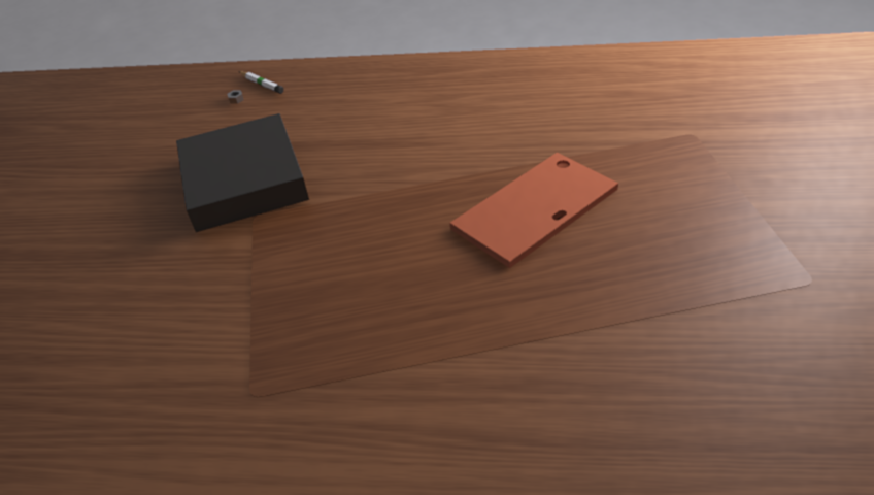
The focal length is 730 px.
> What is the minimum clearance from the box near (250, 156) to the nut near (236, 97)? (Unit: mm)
111 mm
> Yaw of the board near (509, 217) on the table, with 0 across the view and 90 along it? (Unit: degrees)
41 degrees
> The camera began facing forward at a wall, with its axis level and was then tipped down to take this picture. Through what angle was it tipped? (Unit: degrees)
42 degrees
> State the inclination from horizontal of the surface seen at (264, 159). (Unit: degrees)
0 degrees
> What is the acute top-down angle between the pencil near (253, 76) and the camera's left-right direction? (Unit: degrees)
41 degrees
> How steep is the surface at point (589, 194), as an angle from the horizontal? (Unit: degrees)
0 degrees
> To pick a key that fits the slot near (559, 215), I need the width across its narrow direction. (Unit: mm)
10 mm
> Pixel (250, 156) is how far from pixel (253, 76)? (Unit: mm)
241 mm
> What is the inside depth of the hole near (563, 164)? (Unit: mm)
4 mm
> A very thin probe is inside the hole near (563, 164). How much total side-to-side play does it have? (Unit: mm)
15 mm
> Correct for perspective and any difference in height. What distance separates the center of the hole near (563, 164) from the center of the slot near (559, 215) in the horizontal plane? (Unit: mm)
89 mm
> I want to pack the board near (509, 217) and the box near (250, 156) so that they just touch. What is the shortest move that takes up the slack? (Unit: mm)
174 mm
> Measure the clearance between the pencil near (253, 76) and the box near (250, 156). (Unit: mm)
106 mm
